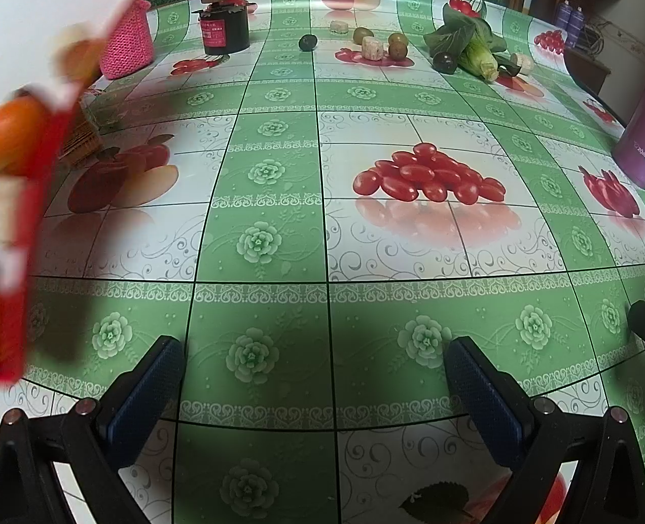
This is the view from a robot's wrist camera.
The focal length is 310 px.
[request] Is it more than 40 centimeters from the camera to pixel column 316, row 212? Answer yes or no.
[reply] No
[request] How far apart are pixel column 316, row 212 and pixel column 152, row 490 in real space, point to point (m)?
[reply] My estimate is 0.141 meters.
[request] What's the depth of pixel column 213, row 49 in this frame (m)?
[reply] 0.283 meters.
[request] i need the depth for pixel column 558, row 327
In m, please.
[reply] Roughly 0.117 meters from the viewpoint.
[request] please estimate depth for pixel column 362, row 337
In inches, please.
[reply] About 4.6 inches.
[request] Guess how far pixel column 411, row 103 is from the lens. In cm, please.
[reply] It's 21.9 centimeters away.
